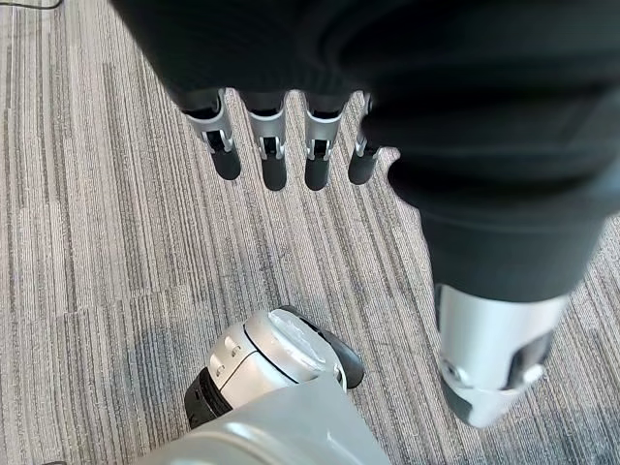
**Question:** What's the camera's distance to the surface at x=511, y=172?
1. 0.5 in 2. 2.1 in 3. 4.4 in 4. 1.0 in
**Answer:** 2. 2.1 in

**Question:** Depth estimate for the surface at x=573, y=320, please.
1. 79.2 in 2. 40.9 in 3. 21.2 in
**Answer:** 3. 21.2 in

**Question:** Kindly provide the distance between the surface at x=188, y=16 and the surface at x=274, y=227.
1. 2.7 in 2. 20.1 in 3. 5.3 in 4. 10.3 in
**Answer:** 2. 20.1 in

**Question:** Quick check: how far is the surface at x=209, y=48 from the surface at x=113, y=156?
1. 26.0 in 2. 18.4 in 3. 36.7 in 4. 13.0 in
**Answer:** 1. 26.0 in

